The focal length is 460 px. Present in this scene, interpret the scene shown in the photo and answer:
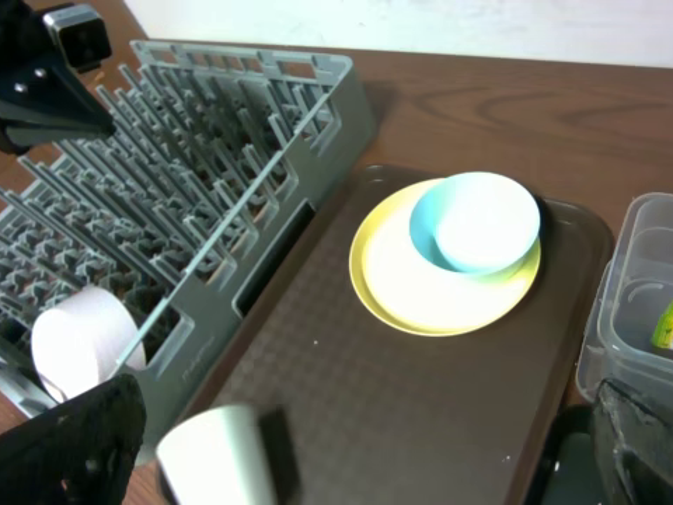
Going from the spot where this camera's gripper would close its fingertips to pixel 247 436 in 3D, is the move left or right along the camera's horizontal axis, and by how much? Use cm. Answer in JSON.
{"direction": "left", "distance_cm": 8.0}

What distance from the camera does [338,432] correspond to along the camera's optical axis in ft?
1.285

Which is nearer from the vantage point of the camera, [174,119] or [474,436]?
[474,436]

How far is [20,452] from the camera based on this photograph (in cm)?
6.6

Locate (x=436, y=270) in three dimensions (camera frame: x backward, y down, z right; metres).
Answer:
(-0.444, 0.017, 0.099)

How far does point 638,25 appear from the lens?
19.24 inches

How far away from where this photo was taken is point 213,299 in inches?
17.74

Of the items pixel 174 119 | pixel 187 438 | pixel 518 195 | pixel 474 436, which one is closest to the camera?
pixel 474 436

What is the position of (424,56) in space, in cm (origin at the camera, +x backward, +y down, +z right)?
(-66.5, -29.1, 13.1)

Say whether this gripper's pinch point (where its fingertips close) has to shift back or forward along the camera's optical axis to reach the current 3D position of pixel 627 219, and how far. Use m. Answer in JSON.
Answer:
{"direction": "forward", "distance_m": 0.214}

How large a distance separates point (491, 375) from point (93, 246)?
1.637 feet

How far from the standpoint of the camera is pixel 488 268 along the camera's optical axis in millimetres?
426

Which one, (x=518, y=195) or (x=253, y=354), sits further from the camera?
(x=253, y=354)

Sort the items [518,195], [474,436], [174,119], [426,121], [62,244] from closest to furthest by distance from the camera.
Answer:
[474,436]
[518,195]
[426,121]
[62,244]
[174,119]

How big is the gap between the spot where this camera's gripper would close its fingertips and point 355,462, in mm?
311

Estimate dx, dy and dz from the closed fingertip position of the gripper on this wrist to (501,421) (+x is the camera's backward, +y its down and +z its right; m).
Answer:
(-0.260, 0.100, 0.126)

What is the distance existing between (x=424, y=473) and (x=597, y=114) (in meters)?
0.430

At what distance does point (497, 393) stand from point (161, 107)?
2.073 feet

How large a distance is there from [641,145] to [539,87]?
0.149m

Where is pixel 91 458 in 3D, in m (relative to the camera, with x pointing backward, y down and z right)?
(-0.082, 0.036, -0.043)

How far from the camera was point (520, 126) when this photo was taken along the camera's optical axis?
0.528 meters

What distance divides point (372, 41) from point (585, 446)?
2.048 feet

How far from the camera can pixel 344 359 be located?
1.405ft

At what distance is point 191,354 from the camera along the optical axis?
1.454ft

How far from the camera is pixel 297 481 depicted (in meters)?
0.380

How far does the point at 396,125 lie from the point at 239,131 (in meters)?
0.242
